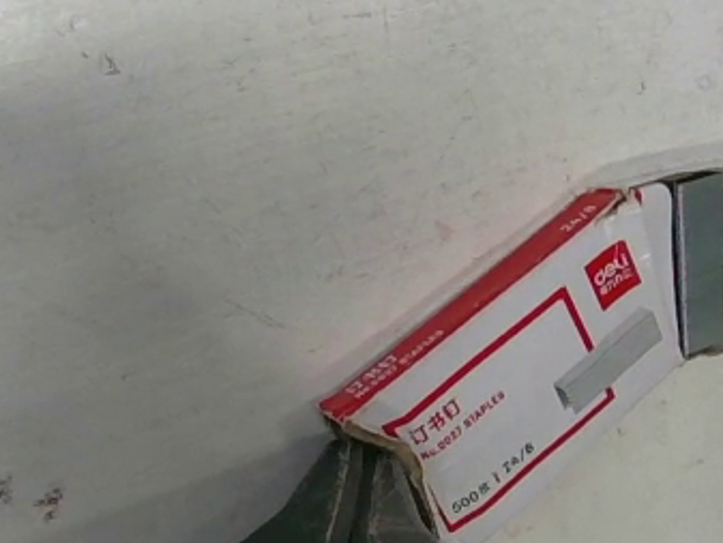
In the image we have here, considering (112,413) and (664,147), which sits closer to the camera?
(112,413)

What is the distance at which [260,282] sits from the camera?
0.138 metres

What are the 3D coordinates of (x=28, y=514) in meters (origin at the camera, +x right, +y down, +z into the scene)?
(-0.051, 0.037, 0.127)

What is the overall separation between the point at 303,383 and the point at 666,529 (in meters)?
0.101

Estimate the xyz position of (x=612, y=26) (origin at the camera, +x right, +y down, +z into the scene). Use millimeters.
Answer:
(47, -45, 161)

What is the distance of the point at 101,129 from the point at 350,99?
0.130ft

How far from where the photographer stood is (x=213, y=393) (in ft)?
0.450

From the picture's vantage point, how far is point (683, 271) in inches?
6.62

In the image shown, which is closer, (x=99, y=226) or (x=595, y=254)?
(x=99, y=226)

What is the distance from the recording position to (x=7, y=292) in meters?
0.122

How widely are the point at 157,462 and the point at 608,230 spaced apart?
89mm

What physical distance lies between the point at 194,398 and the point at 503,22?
0.083 meters

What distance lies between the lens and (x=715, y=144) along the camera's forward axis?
0.177m

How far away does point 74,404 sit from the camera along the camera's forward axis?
12.8cm

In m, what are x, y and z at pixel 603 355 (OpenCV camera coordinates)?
(0.046, 0.016, 0.157)

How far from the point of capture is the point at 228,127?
0.435 ft

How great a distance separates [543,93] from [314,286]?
5.5 cm

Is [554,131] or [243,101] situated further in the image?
[554,131]

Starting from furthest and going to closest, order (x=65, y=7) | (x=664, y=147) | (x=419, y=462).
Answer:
(x=664, y=147) > (x=419, y=462) > (x=65, y=7)

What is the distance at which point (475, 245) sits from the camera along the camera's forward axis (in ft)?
0.507

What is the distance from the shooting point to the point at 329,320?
14.4 cm

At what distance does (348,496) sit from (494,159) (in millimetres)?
70

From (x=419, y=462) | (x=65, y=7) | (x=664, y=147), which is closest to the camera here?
(x=65, y=7)
